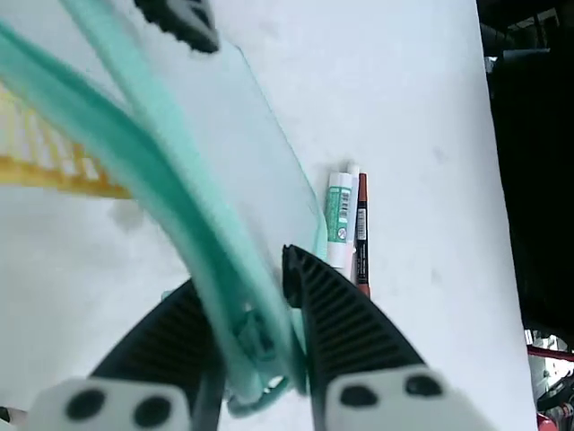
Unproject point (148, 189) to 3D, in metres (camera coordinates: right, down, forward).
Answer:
(-0.034, -0.006, 0.093)

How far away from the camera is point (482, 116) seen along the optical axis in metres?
0.479

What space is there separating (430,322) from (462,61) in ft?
0.982

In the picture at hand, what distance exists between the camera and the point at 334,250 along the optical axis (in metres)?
0.344

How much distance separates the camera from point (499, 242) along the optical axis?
472 mm

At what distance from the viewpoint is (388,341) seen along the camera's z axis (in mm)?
93

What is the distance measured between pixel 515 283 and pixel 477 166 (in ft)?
0.477

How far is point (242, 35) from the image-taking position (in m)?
0.336

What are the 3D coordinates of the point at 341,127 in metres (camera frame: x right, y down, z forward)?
(0.042, -0.082, 0.378)

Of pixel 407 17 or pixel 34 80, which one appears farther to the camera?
pixel 407 17

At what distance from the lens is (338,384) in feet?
0.262

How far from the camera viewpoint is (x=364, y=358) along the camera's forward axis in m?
0.089

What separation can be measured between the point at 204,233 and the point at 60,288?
200 mm

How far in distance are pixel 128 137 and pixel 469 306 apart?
429 millimetres

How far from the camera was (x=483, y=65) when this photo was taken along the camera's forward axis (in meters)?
0.490

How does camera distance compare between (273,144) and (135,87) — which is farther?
(273,144)

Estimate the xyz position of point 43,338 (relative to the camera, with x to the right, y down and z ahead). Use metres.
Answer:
(-0.152, 0.073, 0.244)

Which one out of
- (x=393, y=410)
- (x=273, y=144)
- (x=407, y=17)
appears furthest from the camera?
(x=407, y=17)

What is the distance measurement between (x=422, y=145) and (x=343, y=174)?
0.403 ft

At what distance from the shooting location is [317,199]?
355mm

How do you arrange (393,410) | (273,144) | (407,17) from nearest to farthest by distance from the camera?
1. (393,410)
2. (273,144)
3. (407,17)
